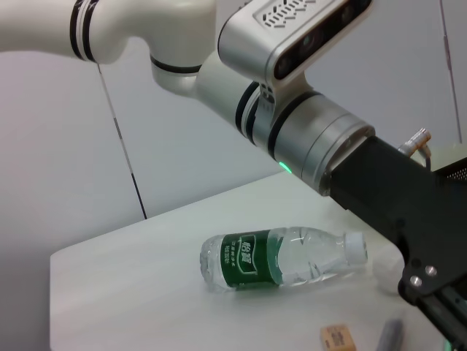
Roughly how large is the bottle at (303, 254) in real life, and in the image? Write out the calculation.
Physical span ≈ 17.7 cm
Opposite edges: (200, 263), (366, 250)
Apparent span = √((366 - 200)² + (263 - 250)²) = 167 px
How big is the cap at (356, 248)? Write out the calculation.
Physical span ≈ 3.1 cm
Opposite edges: (356, 232), (356, 264)
Apparent span = 264 - 232 = 32 px
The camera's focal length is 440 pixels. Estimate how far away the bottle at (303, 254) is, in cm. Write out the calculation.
Depth = focal length × physical span / apparent span = 440 × 17.7 / 167 = 46.6 cm
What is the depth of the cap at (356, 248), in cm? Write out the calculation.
Depth = focal length × physical span / apparent span = 440 × 3.1 / 32 = 42.6 cm
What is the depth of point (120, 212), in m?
0.91
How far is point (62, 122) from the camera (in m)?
0.85
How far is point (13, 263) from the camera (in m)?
0.85
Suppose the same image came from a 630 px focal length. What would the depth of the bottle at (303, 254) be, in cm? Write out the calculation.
Depth = focal length × physical span / apparent span = 630 × 17.7 / 167 = 66.8 cm
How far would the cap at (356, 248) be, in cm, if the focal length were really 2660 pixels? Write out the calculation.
Depth = focal length × physical span / apparent span = 2660 × 3.1 / 32 = 257.7 cm
